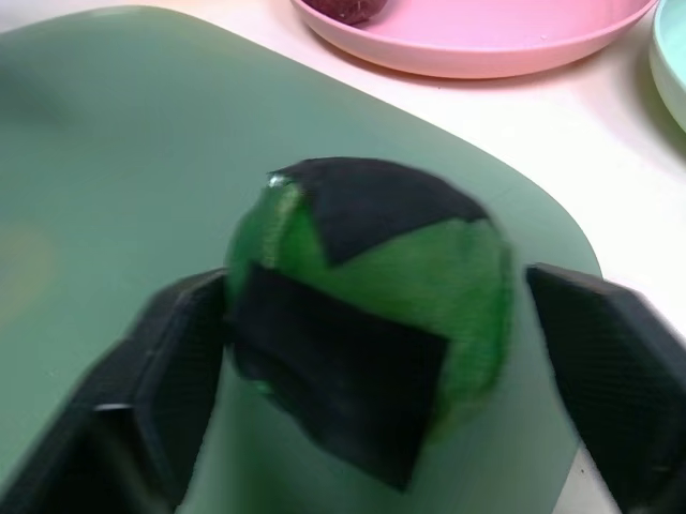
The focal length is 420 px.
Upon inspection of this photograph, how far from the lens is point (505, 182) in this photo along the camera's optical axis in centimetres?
15.1

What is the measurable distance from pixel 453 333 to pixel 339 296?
20mm

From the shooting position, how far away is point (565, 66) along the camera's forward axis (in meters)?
0.197

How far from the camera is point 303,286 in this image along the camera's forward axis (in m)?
0.070

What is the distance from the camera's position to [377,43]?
0.184m

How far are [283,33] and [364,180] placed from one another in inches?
7.45

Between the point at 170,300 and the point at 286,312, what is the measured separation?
2.1 centimetres

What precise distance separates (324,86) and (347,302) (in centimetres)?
15.1

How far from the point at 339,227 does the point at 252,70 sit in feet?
0.534

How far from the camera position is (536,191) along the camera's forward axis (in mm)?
148

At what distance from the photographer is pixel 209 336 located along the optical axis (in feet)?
0.266

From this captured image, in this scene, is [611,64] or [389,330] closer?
[389,330]

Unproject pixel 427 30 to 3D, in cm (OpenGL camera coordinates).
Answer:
(4.7, 11.7, -21.8)

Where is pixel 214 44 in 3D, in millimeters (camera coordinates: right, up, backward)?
(-64, 111, -220)

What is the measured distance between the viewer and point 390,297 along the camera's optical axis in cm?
6.8

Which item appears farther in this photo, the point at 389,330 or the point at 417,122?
the point at 417,122

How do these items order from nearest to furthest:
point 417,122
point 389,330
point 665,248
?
point 389,330
point 665,248
point 417,122

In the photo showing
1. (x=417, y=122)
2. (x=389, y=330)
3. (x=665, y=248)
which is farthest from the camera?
(x=417, y=122)

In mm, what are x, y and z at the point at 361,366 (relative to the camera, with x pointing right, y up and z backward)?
(4, -18, -69)

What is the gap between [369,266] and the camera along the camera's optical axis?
69 mm

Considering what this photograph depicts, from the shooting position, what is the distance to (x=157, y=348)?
6.3 centimetres

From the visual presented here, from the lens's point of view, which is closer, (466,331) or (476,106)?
(466,331)
